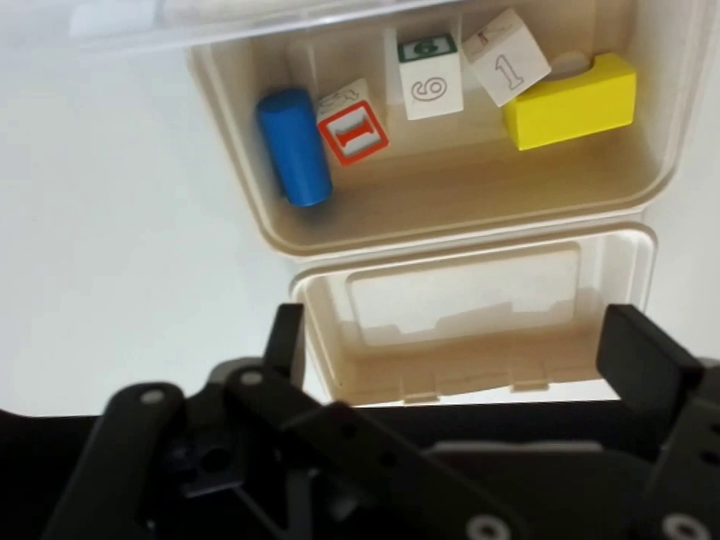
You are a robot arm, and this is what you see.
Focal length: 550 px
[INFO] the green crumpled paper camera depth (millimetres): not in the image
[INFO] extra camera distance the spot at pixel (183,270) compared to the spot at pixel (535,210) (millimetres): 80
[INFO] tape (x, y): no tape in view
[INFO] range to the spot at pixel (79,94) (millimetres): 309
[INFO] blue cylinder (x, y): (297,149)
